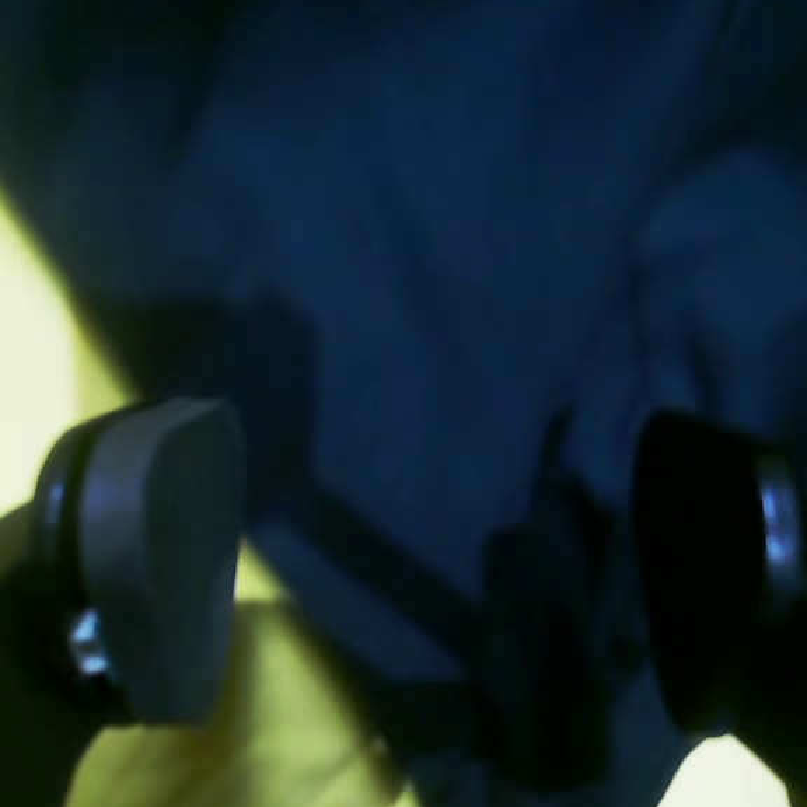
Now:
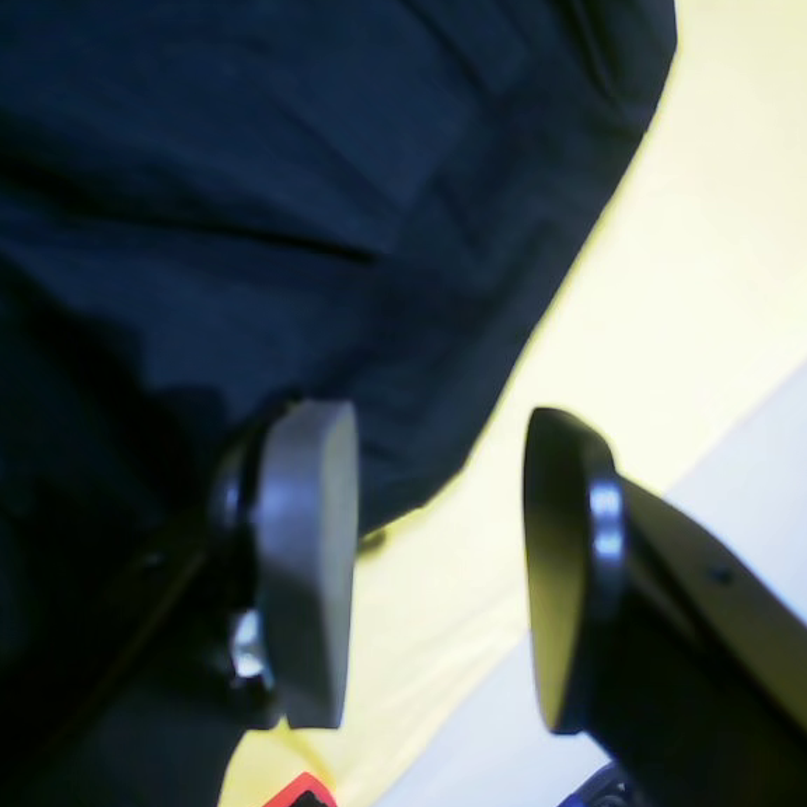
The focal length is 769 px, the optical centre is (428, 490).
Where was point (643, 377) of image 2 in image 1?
out of view
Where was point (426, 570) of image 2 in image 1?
out of view
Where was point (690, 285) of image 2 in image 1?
out of view
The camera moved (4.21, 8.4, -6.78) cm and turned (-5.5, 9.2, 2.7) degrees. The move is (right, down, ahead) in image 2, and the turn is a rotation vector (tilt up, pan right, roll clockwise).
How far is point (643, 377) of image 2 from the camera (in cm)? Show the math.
Match in image 1: out of view, so can't triangulate
Depth ≈ 36.0 cm
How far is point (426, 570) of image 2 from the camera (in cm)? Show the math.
Match in image 1: out of view, so can't triangulate
Depth ≈ 34.5 cm
